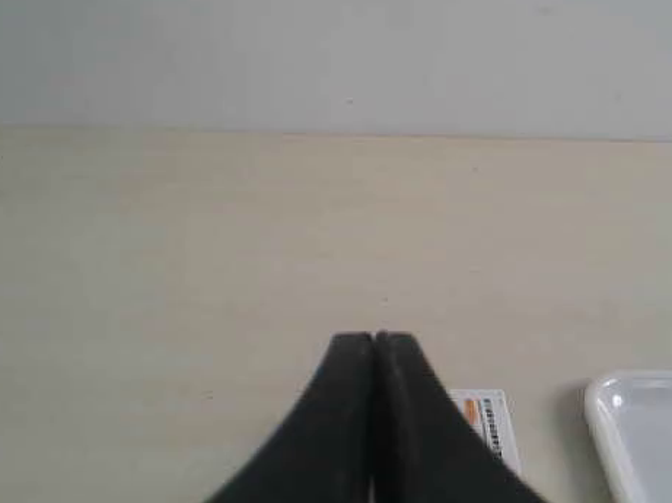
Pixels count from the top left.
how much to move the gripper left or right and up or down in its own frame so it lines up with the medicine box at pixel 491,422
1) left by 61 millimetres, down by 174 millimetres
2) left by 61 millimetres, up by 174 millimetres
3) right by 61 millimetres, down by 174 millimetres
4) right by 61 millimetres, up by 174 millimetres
3
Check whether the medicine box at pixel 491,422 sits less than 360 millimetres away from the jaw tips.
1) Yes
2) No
1
